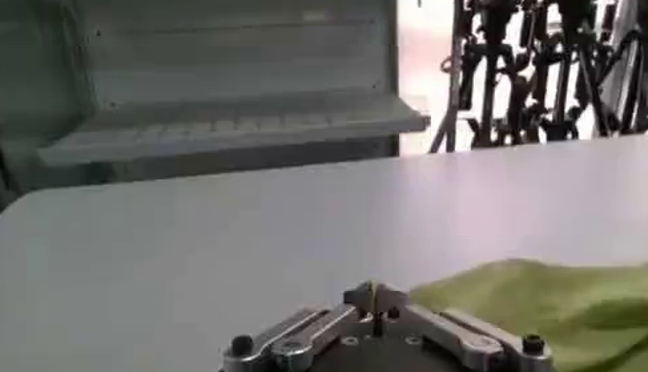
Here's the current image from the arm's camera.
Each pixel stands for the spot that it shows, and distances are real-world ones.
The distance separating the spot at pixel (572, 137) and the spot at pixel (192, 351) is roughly 55 inches.
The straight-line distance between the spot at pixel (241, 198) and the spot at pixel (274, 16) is 36 inches.
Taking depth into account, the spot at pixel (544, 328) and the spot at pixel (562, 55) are 46 inches apart.
